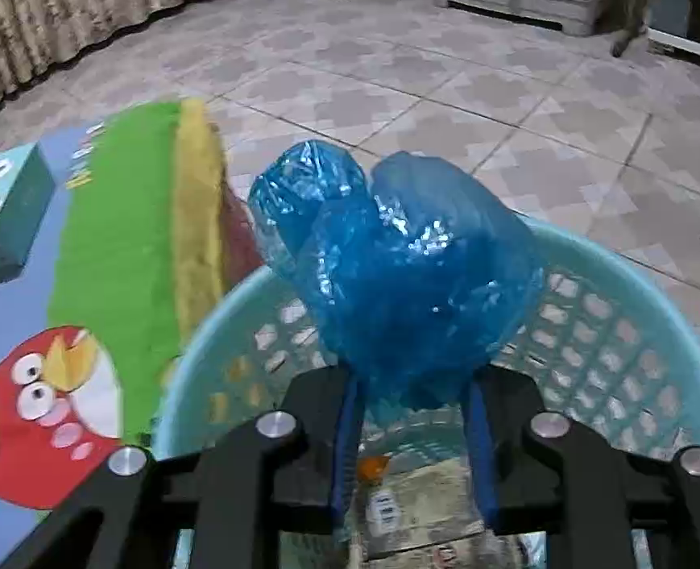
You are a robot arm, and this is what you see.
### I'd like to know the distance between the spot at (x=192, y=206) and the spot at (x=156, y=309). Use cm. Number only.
13.2

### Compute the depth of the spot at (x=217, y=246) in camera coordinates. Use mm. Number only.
397

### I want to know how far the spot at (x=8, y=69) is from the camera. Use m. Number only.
1.826

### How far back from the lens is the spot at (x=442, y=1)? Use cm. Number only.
188.5

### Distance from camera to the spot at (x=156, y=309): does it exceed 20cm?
Yes.

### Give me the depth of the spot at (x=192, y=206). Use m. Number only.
0.390

